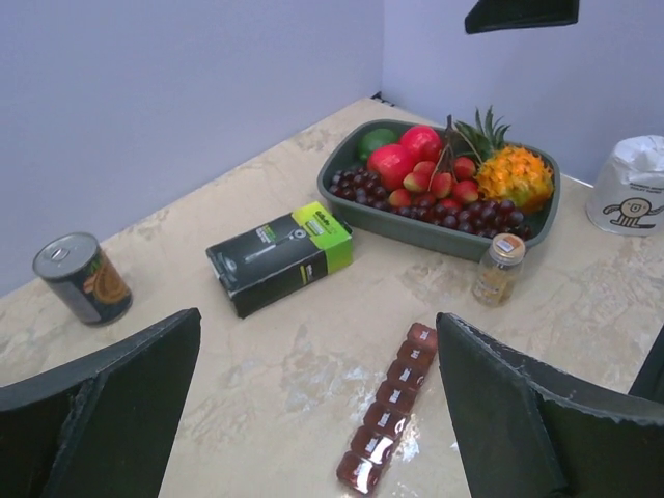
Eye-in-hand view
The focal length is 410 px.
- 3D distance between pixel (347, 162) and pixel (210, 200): 9.9 in
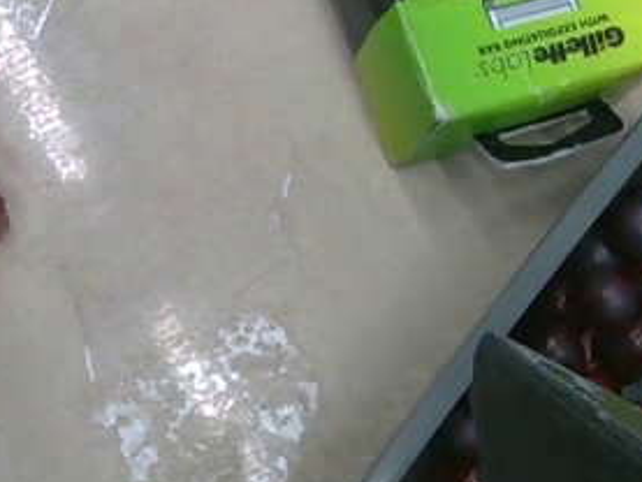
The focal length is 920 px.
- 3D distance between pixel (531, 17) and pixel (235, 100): 4.4 in
